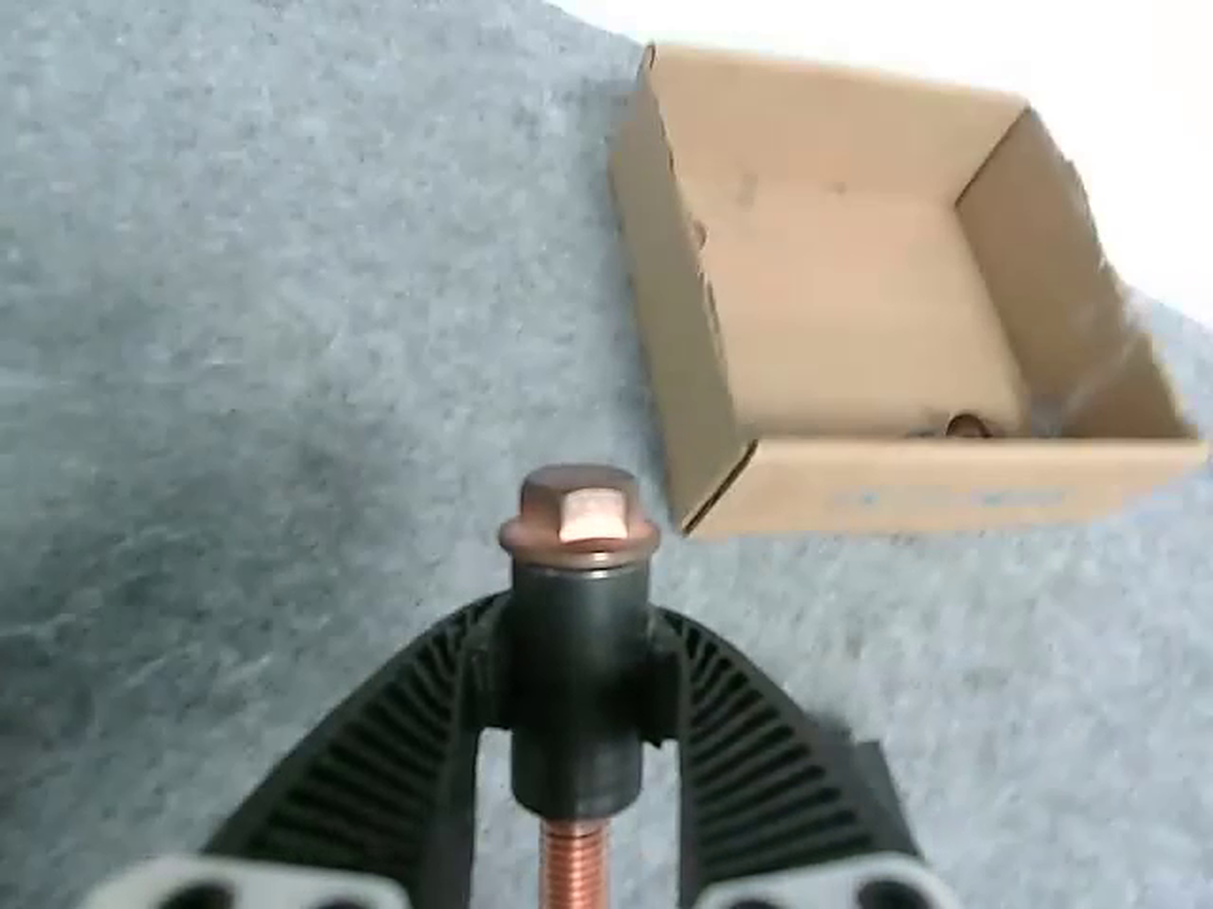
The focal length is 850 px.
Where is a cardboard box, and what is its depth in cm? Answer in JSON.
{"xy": [865, 254], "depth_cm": 33.8}
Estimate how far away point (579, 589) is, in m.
0.109
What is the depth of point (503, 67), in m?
0.334
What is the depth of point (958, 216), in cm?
36.6
